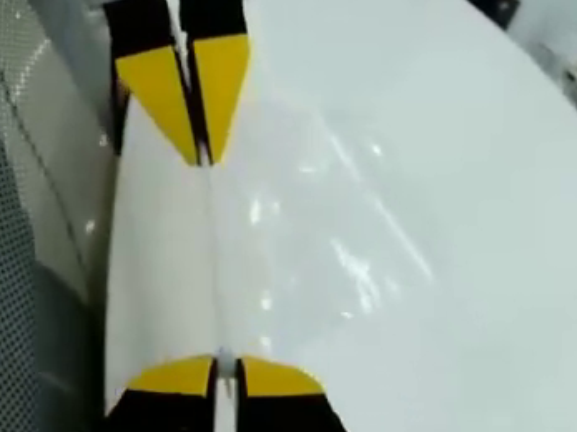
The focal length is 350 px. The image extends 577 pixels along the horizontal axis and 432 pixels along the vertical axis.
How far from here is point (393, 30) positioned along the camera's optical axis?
526 mm

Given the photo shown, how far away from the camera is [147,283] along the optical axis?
173mm

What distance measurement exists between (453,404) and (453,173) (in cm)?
21.6

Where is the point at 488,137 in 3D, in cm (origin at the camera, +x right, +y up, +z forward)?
(26.8, 9.5, 40.3)

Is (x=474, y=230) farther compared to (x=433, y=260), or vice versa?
(x=474, y=230)

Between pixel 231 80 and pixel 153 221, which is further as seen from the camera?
pixel 153 221

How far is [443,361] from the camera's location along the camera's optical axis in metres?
0.203

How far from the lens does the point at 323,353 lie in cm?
18.4

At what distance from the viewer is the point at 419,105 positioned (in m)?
0.381

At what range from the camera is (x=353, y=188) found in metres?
0.263

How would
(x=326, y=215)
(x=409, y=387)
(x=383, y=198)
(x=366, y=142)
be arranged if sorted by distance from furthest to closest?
(x=366, y=142), (x=383, y=198), (x=326, y=215), (x=409, y=387)

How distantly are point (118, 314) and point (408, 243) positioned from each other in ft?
0.649

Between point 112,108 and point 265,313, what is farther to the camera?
point 112,108

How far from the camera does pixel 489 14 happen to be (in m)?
1.908

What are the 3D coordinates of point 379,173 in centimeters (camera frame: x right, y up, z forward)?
(7.6, 3.3, 28.3)

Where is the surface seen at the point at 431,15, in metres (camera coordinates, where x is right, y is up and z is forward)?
(0.378, 0.475, 0.719)

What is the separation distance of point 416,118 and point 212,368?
0.344m

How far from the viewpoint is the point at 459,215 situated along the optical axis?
0.289 meters

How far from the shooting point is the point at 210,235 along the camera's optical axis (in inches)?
7.94

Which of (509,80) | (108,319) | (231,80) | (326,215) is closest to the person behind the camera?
(231,80)

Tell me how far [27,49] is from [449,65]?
1.938 ft

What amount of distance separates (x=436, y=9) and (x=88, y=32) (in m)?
0.929

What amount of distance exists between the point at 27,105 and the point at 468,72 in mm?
641
